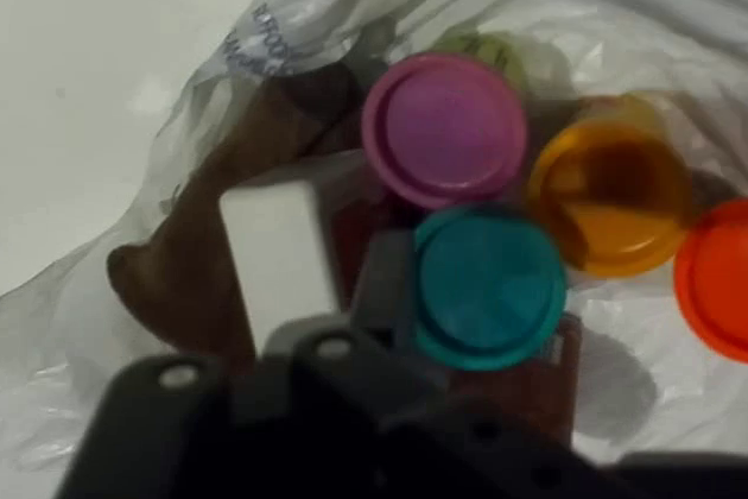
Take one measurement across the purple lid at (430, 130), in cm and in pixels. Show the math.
Physical size ~ 4.9 cm
Edges: (364, 143), (523, 114)
Apparent size = sqrt((523 - 364)**2 + (143 - 114)**2) = 162 px
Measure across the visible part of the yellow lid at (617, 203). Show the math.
Physical size ~ 5.0 cm
Edges: (565, 128), (659, 263)
Apparent size = sqrt((659 - 565)**2 + (263 - 128)**2) = 165 px
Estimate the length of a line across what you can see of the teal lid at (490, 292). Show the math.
Physical size ~ 4.8 cm
Edges: (489, 205), (491, 368)
Apparent size = sqrt((491 - 489)**2 + (368 - 205)**2) = 163 px
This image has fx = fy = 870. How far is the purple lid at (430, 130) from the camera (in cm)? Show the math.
Distance = focal length * physical size / apparent size = 870 * 4.9 / 162 = 26.3 cm
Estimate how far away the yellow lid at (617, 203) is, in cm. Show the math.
Distance = focal length * physical size / apparent size = 870 * 5.0 / 165 = 26.4 cm
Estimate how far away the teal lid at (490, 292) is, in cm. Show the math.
Distance = focal length * physical size / apparent size = 870 * 4.8 / 163 = 25.6 cm
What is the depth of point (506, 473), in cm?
8.5
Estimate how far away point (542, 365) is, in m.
0.295
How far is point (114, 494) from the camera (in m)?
0.088
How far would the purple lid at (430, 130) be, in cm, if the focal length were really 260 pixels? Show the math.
Distance = focal length * physical size / apparent size = 260 * 4.9 / 162 = 7.9 cm
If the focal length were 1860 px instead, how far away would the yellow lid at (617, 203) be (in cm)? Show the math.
Distance = focal length * physical size / apparent size = 1860 * 5.0 / 165 = 56.4 cm
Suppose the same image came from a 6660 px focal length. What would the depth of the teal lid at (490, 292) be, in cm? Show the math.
Distance = focal length * physical size / apparent size = 6660 * 4.8 / 163 = 196.1 cm
